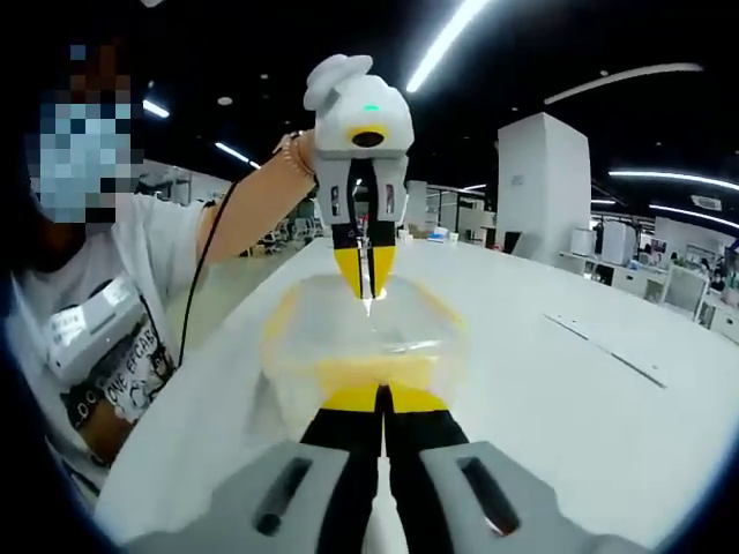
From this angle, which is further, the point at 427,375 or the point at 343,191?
the point at 343,191

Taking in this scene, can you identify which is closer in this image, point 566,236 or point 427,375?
point 427,375

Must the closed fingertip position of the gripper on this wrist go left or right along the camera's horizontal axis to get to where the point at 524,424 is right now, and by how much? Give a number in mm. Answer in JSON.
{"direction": "right", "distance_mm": 106}

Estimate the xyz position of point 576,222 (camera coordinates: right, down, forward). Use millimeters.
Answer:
(2478, -746, 2366)

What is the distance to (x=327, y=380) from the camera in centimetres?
12.4

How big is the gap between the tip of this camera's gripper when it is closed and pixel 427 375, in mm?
16

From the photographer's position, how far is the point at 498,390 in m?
0.202

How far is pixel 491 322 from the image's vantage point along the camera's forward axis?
1.205ft

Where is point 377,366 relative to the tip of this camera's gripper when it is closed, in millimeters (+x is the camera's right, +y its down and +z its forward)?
(-15, -8, 1)

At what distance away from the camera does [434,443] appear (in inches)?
2.50

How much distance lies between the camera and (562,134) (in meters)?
2.097

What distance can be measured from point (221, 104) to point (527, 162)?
14.098 feet

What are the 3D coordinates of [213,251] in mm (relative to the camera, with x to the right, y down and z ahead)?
(-242, -41, 281)

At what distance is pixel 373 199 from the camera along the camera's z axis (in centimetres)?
20.8

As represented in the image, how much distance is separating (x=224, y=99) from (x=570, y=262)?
501.6 cm

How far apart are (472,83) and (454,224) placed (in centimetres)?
343.2

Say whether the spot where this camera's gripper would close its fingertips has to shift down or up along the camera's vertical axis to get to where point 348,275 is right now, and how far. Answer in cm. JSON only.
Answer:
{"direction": "up", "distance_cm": 5.9}

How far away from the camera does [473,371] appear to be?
0.785 ft

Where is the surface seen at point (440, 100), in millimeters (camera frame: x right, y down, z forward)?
(758, -2428, 2596)

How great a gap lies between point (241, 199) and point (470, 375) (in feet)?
1.090

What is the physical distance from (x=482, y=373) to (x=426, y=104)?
3.633 metres

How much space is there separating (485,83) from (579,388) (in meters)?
3.129

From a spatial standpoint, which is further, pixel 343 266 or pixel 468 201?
pixel 468 201

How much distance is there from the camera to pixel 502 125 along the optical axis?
2.824 m

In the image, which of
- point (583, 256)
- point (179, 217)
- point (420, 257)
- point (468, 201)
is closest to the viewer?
point (179, 217)

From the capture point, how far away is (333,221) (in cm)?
20.0

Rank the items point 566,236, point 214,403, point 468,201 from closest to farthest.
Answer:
1. point 214,403
2. point 566,236
3. point 468,201
